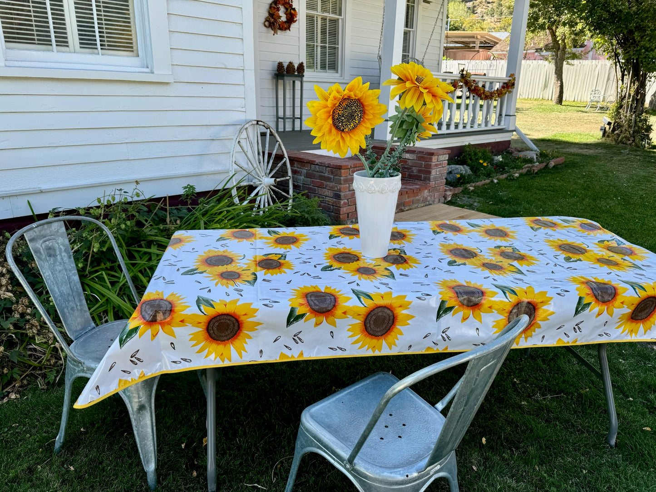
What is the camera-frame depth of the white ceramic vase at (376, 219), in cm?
167.1
